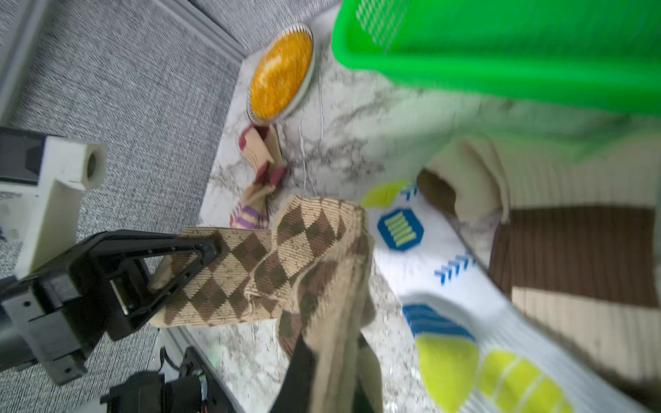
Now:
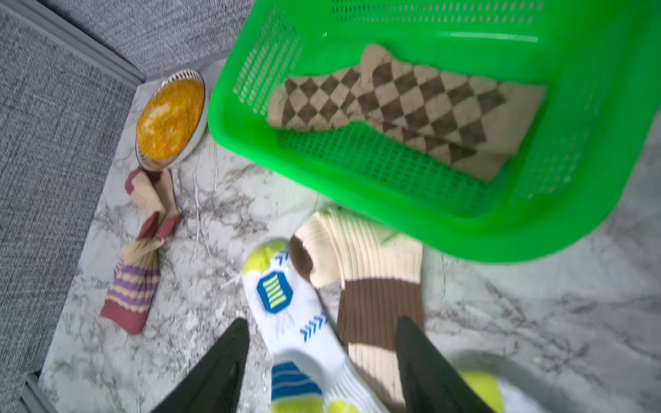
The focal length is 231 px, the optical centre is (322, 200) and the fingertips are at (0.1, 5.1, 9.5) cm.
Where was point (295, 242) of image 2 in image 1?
[427, 174]
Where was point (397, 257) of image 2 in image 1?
[608, 176]
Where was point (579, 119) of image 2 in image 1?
out of view
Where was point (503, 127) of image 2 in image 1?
out of view
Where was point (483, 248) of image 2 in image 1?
out of view
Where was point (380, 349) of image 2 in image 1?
[568, 297]
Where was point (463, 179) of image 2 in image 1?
out of view
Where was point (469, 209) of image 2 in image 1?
out of view
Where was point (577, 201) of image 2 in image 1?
out of view
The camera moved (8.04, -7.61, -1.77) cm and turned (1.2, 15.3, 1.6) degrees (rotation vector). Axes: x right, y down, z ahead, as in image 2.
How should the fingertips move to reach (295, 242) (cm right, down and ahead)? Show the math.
Match in image 1: (427, 174)
Lens distortion: small
With the camera's turn undone = (427, 174) rotated by (-1.2, -15.3, -1.6) degrees = (358, 179)
Shift in x = 358 - 295 = 63 px
Pixels from centre = 358 - 322 = 36 px
Depth = (focal length * move right - pixels from centre * move ahead) / shift = (231 * 8.04 - 36 * (-1.77)) / 63 = (1857.24 - (-63.72)) / 63 = 1920.96 / 63 = 30.5 cm
Right of the camera ~ -3.5 cm
Down from the camera ~ 5.2 cm
From the fingertips = (right, down, depth) - fingertips = (-3.5, 5.2, 30.5) - (0.1, 5.1, 9.5) = (-3.6, 0.1, 21.0) cm
Between the fingers? no
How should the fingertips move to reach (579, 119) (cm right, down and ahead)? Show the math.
Match in image 1: out of view, so can't triangulate
Depth ~ 17.0 cm
Right of the camera ~ 19.0 cm
Down from the camera ~ -5.5 cm
From the fingertips = (right, down, depth) - fingertips = (19.0, -5.5, 17.0) - (0.1, 5.1, 9.5) = (18.9, -10.6, 7.5) cm
Between the fingers? no
